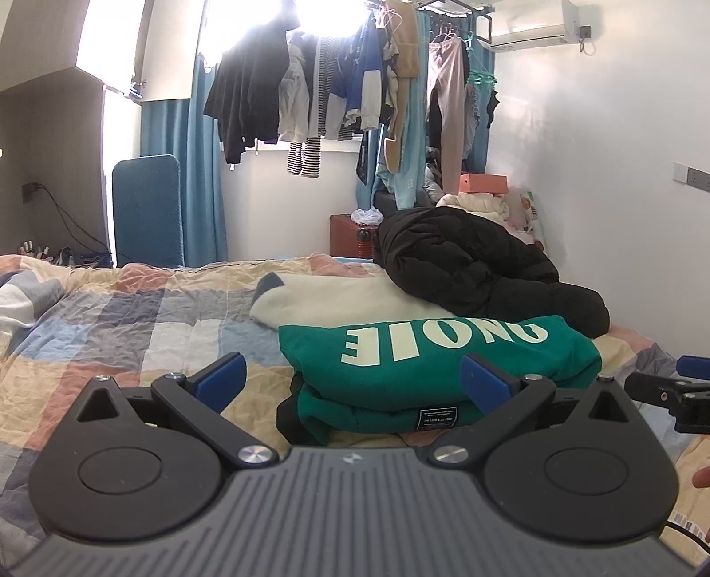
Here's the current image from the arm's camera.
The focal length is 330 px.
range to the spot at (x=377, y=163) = 2.15 metres
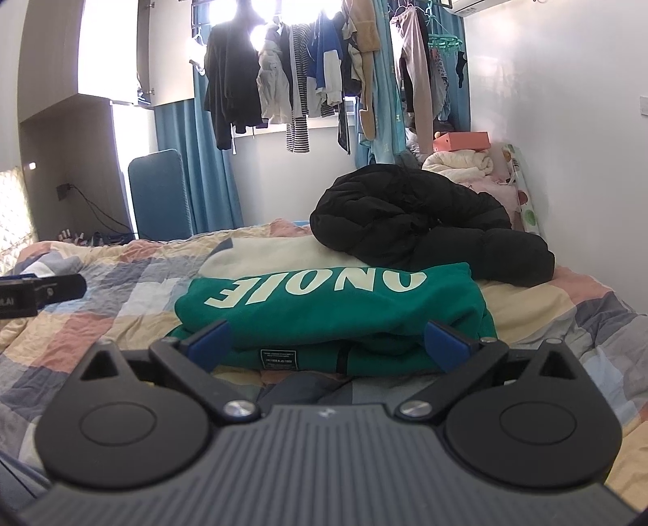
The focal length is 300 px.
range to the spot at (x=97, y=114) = 1.03 metres
